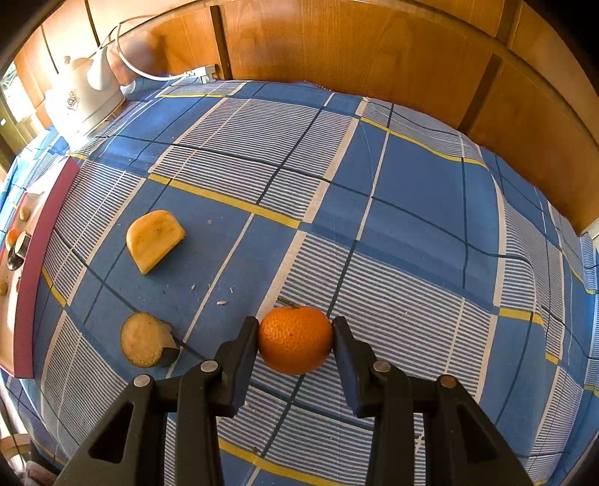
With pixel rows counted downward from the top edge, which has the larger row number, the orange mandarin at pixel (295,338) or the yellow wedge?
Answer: the orange mandarin
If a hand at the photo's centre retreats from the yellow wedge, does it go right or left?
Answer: right
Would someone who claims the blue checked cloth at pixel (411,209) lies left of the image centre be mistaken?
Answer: yes
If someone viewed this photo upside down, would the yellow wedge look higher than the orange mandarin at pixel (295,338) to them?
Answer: no
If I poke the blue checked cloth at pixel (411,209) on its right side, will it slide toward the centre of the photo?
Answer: yes
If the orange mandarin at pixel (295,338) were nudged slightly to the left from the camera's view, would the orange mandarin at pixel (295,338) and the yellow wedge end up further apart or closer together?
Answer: closer together
